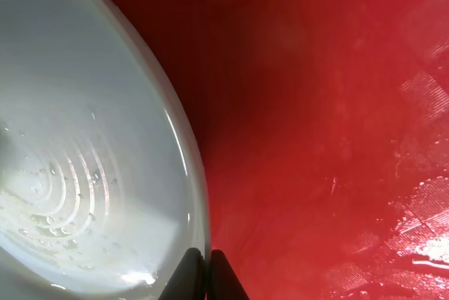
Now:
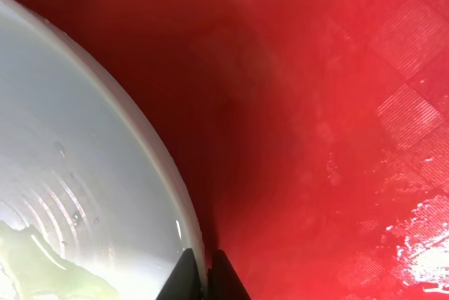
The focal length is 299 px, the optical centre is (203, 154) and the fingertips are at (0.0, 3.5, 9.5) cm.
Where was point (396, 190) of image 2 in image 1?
[401, 169]
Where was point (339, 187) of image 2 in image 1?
[348, 162]
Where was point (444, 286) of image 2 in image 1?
[434, 259]
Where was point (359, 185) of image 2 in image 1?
[367, 161]
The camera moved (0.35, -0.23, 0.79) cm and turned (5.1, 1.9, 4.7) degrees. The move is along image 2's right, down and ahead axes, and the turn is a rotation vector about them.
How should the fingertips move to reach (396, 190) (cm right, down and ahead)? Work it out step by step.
In image 1: (401, 169)
Lens distortion: small, but the parallax is too slight for a reliable depth
Depth ≈ 7.5 cm
Right of the camera = (x - centre x) * depth / focal length = (396 - 203) * 7.5 / 299 = 4.8 cm
Down from the camera = (y - centre y) * depth / focal length = (190 - 154) * 7.5 / 299 = 0.9 cm
From the fingertips = (right, down, depth) - fingertips = (4.8, 0.9, 7.5) - (0.0, 3.5, 9.5) = (4.8, -2.6, -2.0) cm
Is that point where the fingertips would close? no
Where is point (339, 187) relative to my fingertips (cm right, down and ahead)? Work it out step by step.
In image 1: (348, 162)
Lens distortion: small
Corrected for the turn = (348, 162) rotated by (-5.1, -1.9, -4.7) degrees = (338, 177)
Parallax in y = 177 - 187 = -10 px
Pixels from centre = 177 - 154 = 23 px
Depth = (focal length * move down - pixels from centre * move ahead) / parallax = (299 * (-0.23) - 23 * 0.79) / (-10) = (-68.77 - 18.17) / (-10) = -86.94 / (-10) = 8.7 cm
Right of the camera = (x - centre x) * depth / focal length = (339 - 203) * 8.7 / 299 = 4.0 cm
Down from the camera = (y - centre y) * depth / focal length = (187 - 154) * 8.7 / 299 = 1.0 cm
From the fingertips = (right, down, depth) - fingertips = (4.0, 1.0, 8.7) - (0.0, 3.5, 9.5) = (4.0, -2.5, -0.8) cm
Is that point where the fingertips would close? no
